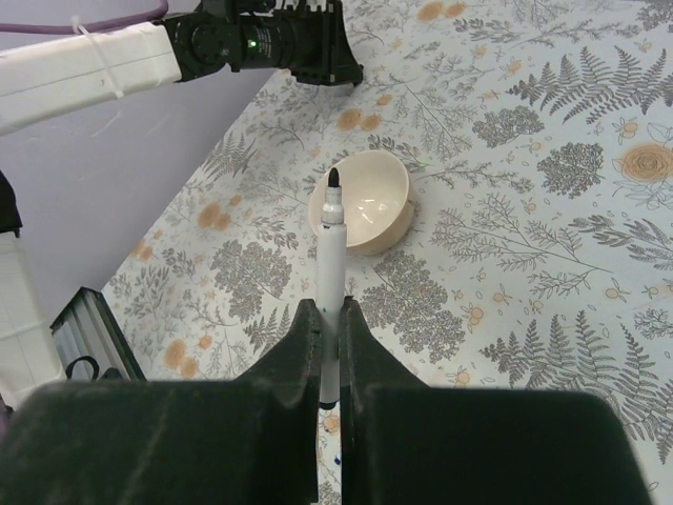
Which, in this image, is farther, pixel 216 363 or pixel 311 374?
pixel 216 363

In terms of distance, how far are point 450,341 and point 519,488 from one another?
0.37 m

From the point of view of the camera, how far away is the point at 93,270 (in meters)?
0.74

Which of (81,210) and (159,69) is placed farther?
(81,210)

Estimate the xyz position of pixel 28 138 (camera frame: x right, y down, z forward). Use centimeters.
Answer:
(-44.5, -17.2, 59.0)

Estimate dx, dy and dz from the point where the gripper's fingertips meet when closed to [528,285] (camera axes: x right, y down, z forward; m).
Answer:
(0.173, 0.006, 0.219)

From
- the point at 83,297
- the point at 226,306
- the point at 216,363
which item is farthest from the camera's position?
the point at 83,297

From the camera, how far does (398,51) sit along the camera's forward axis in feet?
1.96

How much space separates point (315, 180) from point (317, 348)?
0.48 m

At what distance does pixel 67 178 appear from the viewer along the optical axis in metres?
0.65

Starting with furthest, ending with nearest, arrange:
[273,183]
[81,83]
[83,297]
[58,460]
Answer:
[83,297] → [273,183] → [81,83] → [58,460]

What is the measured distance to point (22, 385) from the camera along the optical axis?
420mm

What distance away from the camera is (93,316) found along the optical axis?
705mm

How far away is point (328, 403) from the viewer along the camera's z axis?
5.38 inches

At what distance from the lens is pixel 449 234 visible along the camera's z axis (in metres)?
0.43

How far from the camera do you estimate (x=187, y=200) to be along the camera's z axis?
0.70m

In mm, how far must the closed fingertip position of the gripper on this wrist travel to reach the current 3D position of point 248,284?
412

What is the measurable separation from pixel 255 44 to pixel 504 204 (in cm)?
32.2

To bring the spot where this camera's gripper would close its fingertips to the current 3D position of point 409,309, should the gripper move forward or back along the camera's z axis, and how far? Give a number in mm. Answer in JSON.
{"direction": "forward", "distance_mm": 267}

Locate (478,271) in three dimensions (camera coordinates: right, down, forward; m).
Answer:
(0.136, 0.014, 0.396)

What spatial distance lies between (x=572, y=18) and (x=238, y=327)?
0.54 meters

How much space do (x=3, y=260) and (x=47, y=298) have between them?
412 mm

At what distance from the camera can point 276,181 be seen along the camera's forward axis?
0.61 m

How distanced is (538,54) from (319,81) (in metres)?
0.27

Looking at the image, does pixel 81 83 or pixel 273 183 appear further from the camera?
pixel 273 183

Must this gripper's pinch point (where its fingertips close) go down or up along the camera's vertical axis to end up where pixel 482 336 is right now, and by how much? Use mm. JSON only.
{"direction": "down", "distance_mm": 52}

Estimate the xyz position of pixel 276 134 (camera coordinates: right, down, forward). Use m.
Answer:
(-0.097, -0.196, 0.659)
